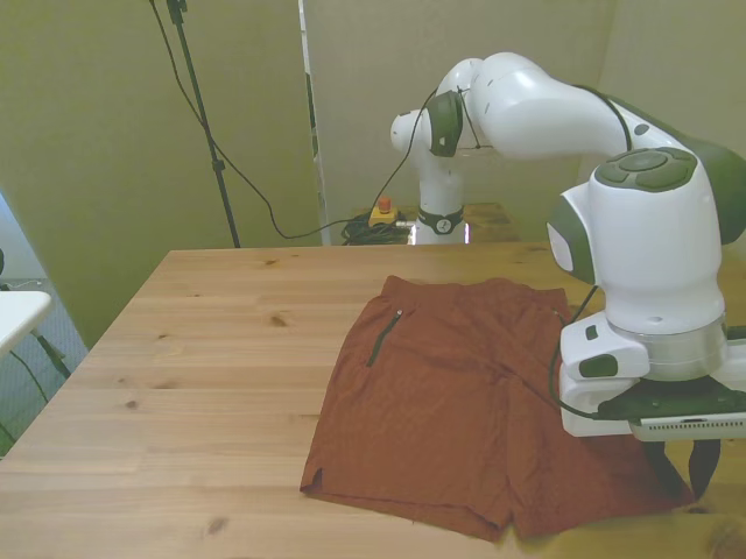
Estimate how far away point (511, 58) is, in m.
0.614
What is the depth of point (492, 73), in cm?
60.7
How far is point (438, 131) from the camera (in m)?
0.731
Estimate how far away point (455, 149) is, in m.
0.754
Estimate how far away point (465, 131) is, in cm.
72.9
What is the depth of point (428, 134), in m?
0.752
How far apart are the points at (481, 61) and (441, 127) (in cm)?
11.3
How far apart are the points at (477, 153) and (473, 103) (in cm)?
15.0
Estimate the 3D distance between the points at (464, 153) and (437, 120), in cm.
7.7
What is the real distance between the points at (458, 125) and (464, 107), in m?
0.031
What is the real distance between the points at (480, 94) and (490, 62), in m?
0.054
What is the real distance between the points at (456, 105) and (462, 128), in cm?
3.6
